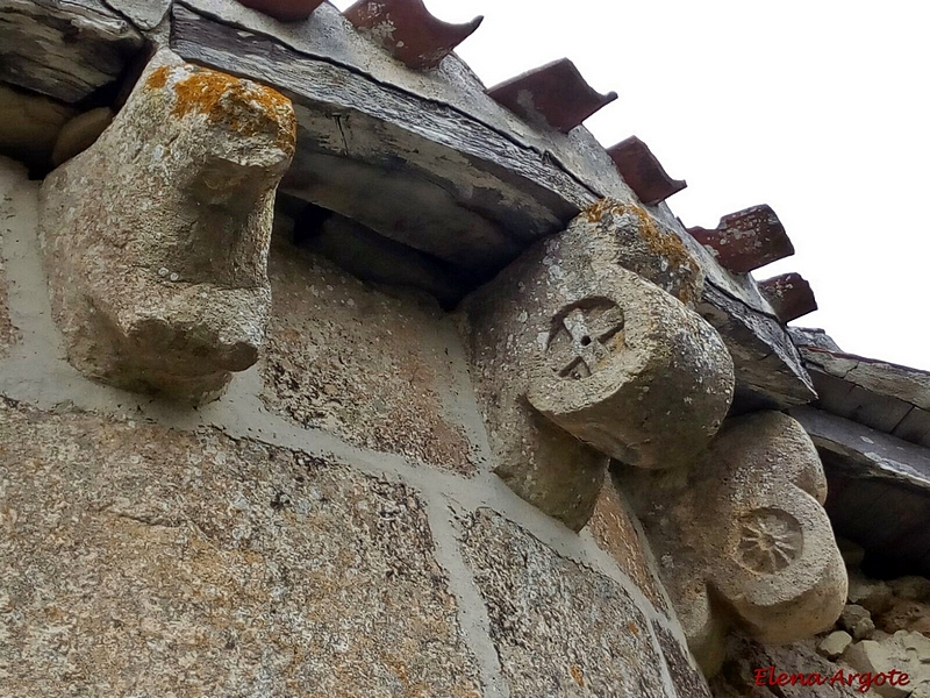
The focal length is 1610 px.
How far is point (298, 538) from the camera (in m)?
1.850
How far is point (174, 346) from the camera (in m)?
1.767
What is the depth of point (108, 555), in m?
1.694
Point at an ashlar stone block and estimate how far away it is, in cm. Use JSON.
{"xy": [169, 232], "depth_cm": 176.1}
